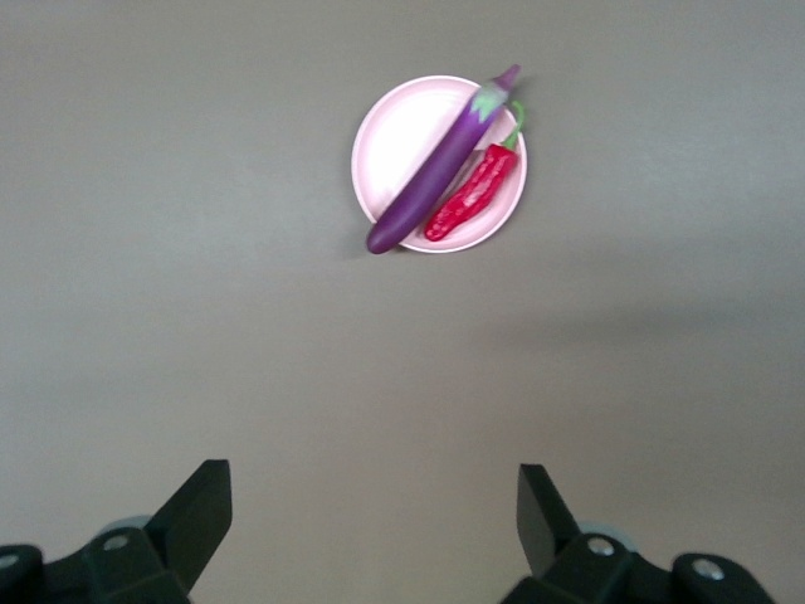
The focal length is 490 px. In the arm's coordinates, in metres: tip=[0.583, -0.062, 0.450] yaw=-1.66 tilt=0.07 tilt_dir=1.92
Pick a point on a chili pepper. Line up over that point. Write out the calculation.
Chili pepper: at (476, 194)
Where the gripper would land: (421, 314)
Offset right in the picture ≈ 0.065 m
Offset up in the picture ≈ 0.141 m
Picture right, in the arm's axes = (cos(yaw), sin(yaw)) = (cos(-1.66), sin(-1.66)) = (-0.089, -0.996)
Picture up, in the arm's axes = (-sin(yaw), cos(yaw)) = (0.996, -0.089)
Move = offset right · picture right + offset up · picture up = 0.065 · (-0.089, -0.996) + 0.141 · (0.996, -0.089) = (0.135, -0.077) m
New position = tip + move = (0.583, -0.062) + (0.135, -0.077) = (0.718, -0.139) m
Length of the move = √(0.135² + (-0.077)²) = 0.155 m
Lined up to begin with (within 0.02 m)? 0.155 ≥ 0.02, so no
